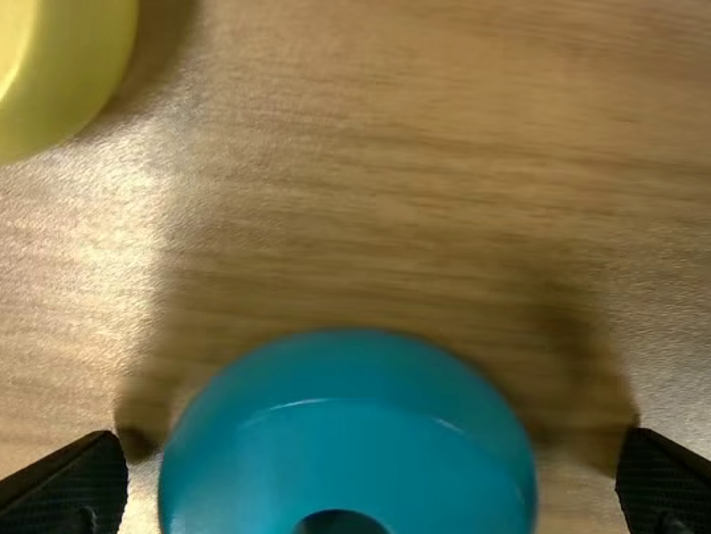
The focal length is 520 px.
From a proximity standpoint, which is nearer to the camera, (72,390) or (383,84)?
(383,84)

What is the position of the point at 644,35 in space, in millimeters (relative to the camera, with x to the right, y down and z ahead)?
(40, -32, 70)

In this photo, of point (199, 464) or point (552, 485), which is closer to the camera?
point (199, 464)

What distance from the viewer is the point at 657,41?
0.07 m

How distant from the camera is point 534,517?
0.08 meters

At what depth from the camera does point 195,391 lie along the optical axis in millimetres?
94

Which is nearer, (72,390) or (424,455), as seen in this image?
(424,455)

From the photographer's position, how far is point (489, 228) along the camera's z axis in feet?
0.27

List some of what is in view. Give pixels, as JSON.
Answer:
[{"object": "yellow ring", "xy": [70, 58]}]

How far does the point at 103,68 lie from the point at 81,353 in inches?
2.06

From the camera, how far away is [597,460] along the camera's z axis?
9.5 centimetres

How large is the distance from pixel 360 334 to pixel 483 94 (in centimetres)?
4.1

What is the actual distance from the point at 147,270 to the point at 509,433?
64 mm

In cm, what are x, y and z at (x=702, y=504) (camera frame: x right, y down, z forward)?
(4.8, 3.3, 6.8)

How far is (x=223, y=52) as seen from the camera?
0.07 m

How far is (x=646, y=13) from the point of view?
70 millimetres

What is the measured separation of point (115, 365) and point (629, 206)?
91mm

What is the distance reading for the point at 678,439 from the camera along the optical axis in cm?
9.3
